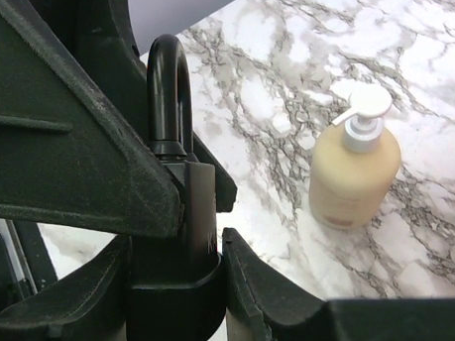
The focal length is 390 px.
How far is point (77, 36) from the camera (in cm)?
16.8
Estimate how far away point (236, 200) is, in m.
0.48
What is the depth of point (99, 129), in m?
0.09
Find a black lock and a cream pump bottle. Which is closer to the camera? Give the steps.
Black lock: at (175, 303), depth: about 9.9 cm
Cream pump bottle: at (356, 164), depth: about 33.6 cm
Comparison: 9.9 < 33.6
Answer: black lock
